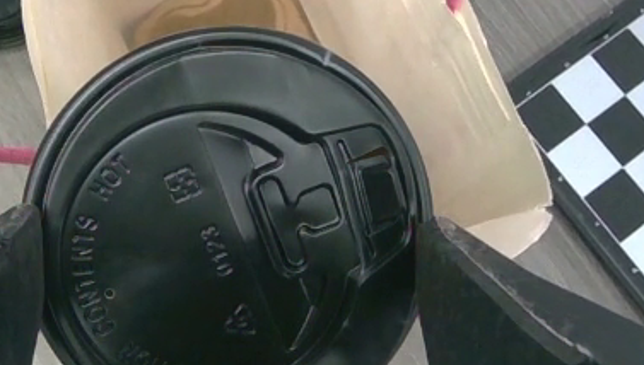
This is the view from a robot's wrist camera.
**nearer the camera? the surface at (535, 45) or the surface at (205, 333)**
the surface at (205, 333)

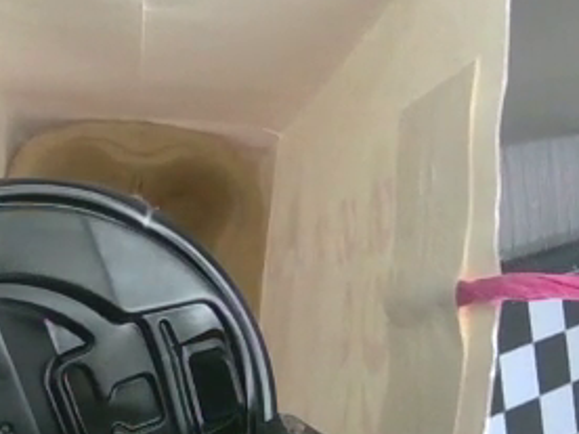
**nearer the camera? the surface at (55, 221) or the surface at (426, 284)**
the surface at (55, 221)

